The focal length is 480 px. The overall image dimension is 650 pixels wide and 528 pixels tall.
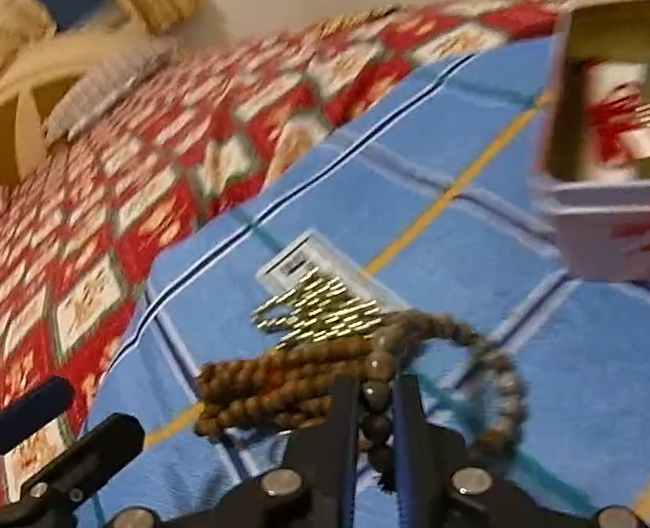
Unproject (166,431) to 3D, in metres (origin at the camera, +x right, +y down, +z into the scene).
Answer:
(-0.077, 0.079, 0.209)

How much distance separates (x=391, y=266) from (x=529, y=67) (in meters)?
0.16

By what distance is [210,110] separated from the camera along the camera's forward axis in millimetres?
664

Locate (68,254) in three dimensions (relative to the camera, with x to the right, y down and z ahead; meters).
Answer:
(-0.302, -0.012, 0.504)

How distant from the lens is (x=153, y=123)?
0.86 meters

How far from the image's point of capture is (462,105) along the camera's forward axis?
0.878ft

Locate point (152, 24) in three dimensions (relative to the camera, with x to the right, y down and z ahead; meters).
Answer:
(-0.785, -1.055, 1.834)

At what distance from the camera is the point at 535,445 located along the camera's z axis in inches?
5.08

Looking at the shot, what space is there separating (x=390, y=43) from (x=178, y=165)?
251 mm

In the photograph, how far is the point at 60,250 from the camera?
0.56m

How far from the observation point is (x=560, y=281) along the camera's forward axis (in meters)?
0.17

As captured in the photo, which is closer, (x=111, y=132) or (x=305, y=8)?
(x=111, y=132)

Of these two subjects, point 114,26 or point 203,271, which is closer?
point 203,271

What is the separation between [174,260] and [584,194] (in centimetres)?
23.3

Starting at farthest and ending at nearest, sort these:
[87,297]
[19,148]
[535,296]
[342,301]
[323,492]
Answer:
[19,148]
[87,297]
[342,301]
[535,296]
[323,492]

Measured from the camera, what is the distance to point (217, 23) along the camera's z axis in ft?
6.81

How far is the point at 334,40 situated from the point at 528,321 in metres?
0.51

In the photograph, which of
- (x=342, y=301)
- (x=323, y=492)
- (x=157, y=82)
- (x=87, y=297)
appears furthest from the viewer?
(x=157, y=82)

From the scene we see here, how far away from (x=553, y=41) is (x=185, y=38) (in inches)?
84.43

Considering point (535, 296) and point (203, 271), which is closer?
point (535, 296)

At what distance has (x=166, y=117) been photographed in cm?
82.6

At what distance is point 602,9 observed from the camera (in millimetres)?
197
